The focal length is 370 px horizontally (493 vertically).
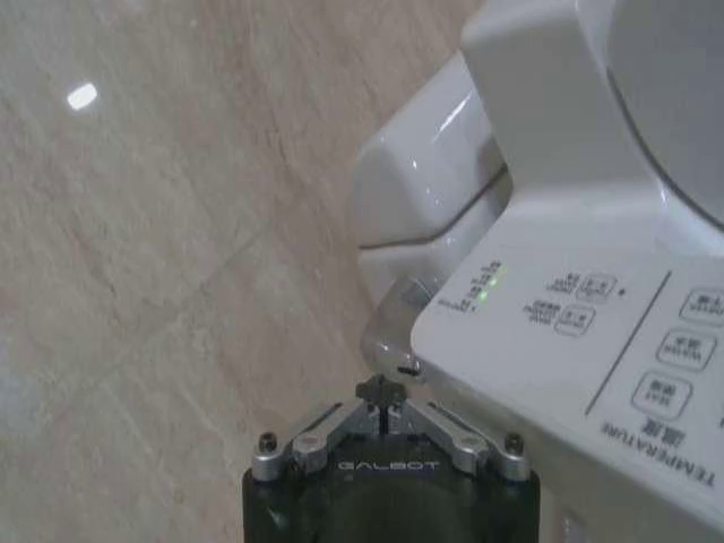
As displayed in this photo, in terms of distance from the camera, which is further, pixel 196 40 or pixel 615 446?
pixel 196 40

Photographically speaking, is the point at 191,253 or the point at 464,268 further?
the point at 191,253

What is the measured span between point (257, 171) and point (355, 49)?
0.485ft

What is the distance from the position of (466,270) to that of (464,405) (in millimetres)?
56

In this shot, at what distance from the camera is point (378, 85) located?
0.404 metres

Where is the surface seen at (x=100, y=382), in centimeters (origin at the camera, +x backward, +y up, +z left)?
(-31.2, -7.0, 23.0)

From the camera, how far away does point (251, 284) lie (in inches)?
14.05

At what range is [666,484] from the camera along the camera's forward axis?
0.087 meters

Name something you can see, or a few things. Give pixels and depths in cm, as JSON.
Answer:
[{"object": "chrome fitting", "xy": [398, 318], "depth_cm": 24.8}, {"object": "control panel", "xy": [588, 328], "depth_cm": 12.7}, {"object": "toilet lid", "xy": [679, 102], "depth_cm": 12.7}]

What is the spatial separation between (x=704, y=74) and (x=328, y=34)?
0.333 meters

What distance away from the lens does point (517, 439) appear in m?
0.117

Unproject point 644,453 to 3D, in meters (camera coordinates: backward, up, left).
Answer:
(-0.093, -0.035, -0.073)

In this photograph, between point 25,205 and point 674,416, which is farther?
point 25,205

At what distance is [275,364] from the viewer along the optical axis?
362 mm

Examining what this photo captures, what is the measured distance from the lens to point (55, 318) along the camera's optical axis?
30.3 centimetres

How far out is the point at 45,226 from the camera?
302mm

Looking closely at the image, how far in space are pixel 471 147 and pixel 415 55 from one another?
22.3 centimetres

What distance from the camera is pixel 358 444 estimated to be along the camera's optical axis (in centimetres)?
12.9
